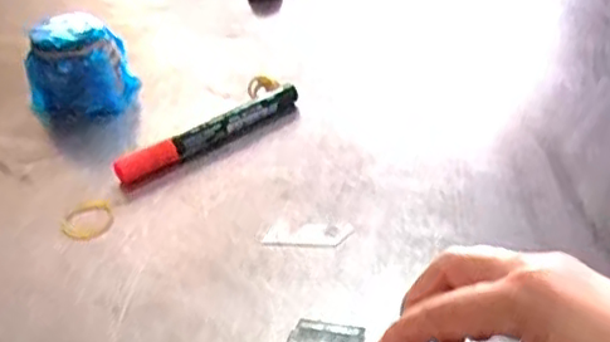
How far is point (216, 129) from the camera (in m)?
0.49
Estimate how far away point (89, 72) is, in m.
0.51
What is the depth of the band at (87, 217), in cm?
44.2
